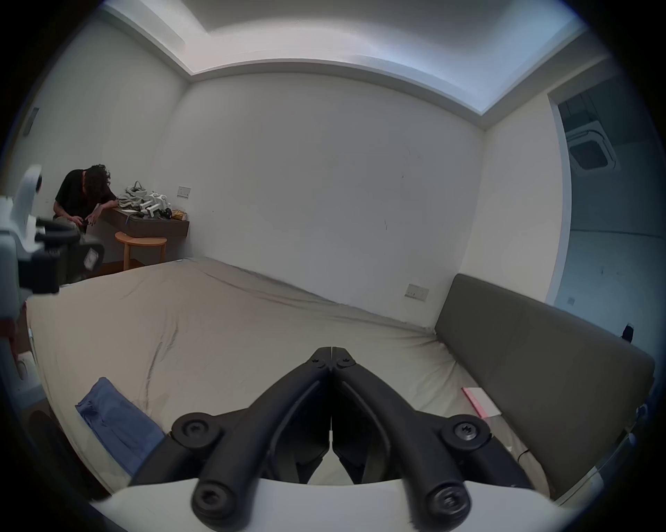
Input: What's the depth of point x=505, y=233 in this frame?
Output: 90 cm
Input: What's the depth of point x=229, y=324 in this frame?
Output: 73 cm
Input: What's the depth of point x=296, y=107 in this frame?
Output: 126 cm
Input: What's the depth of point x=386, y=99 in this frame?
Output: 121 cm
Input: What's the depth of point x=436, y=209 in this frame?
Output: 130 cm
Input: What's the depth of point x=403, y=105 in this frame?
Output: 120 cm
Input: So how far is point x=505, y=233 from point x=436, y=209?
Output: 55 cm
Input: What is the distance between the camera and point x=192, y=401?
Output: 33 cm
